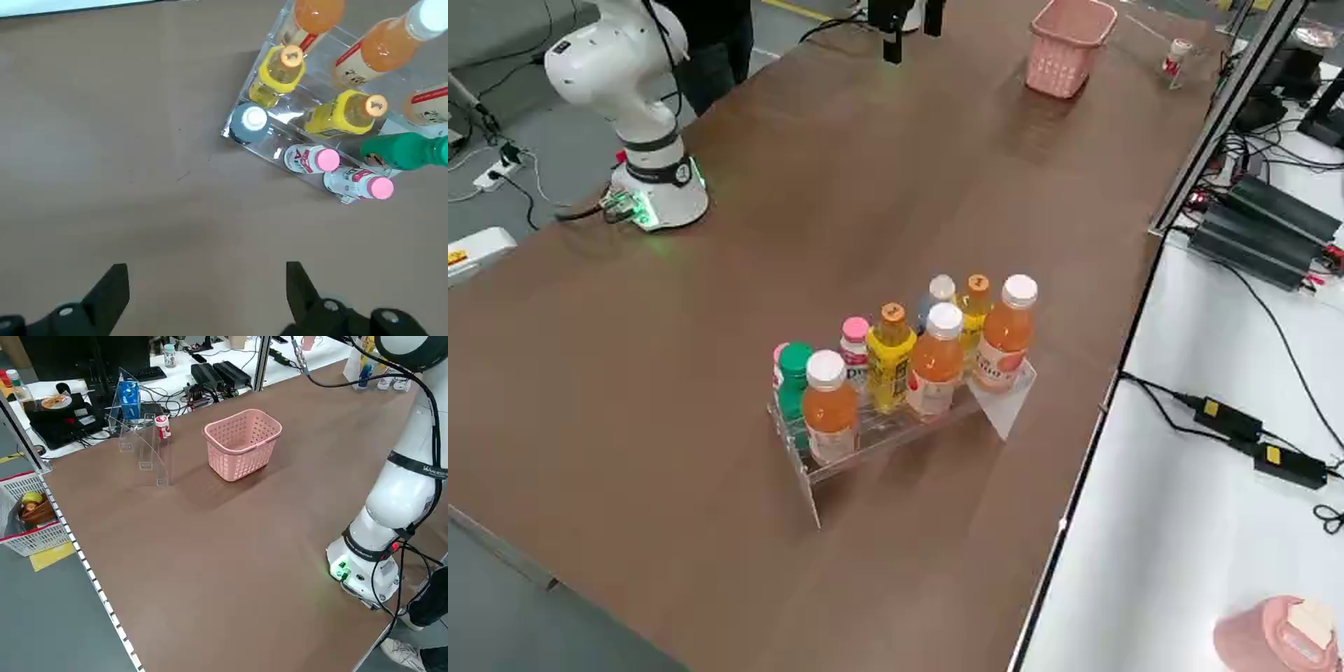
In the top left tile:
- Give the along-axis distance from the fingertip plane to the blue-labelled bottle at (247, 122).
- 29.5 centimeters
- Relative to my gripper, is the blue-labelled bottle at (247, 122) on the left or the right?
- right
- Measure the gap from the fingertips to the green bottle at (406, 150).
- 42.3 centimeters
